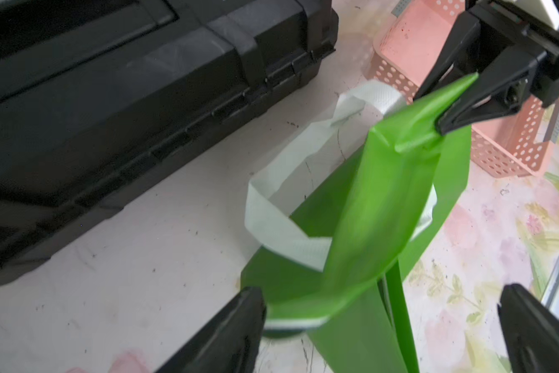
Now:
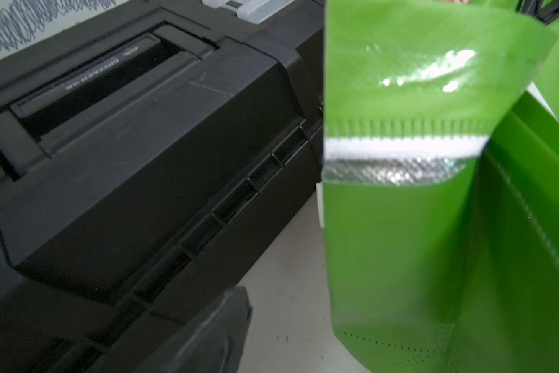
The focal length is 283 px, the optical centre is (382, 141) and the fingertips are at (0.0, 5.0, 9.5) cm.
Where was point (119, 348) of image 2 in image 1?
[60, 234]
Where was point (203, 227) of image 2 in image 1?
[139, 161]
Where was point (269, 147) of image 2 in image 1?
[209, 106]
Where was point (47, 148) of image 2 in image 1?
out of view
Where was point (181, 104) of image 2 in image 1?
[133, 76]
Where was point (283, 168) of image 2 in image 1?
[219, 126]
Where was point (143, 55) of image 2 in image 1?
out of view
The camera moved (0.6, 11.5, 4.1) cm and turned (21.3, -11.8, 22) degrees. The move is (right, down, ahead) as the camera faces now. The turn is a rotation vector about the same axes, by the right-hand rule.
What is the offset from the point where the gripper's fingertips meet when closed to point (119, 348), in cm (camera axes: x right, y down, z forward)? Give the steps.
In image 1: (60, 234)
Lens distortion: small
Without the rotation = (60, 234) rotated by (-21.3, 11.8, -22) degrees = (180, 462)
Parallax in y = 462 − 348 = 114 px
Pixels from centre = 462 − 141 = 321 px
Depth = (focal length × move down − pixels from centre × move ahead) / parallax = (283 × 11.5 − 321 × 4.1) / 114 = (3254.5 − 1316.1) / 114 = 1938.4 / 114 = 17.0 cm
Right of the camera ≈ -15.8 cm
Down from the camera ≈ 11.7 cm
From the fingertips = (right, down, depth) − fingertips = (-15.8, 11.7, 17.0) − (0.0, 5.0, 9.5) = (-15.8, 6.7, 7.5) cm
Would the fingertips close on that exact spot? no
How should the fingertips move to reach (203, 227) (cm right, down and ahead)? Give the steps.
In image 1: (139, 161)
Lens distortion: small
Without the rotation = (139, 161) rotated by (-21.3, 11.8, -22) degrees = (242, 346)
Parallax in y = 346 − 227 = 119 px
Pixels from centre = 346 − 141 = 205 px
Depth = (focal length × move down − pixels from centre × move ahead) / parallax = (283 × 11.5 − 205 × 4.1) / 119 = (3254.5 − 840.5) / 119 = 2414 / 119 = 20.3 cm
Right of the camera ≈ -12.8 cm
Down from the camera ≈ 5.7 cm
From the fingertips = (right, down, depth) − fingertips = (-12.8, 5.7, 20.3) − (0.0, 5.0, 9.5) = (-12.8, 0.7, 10.8) cm
Would the fingertips close on that exact spot? no
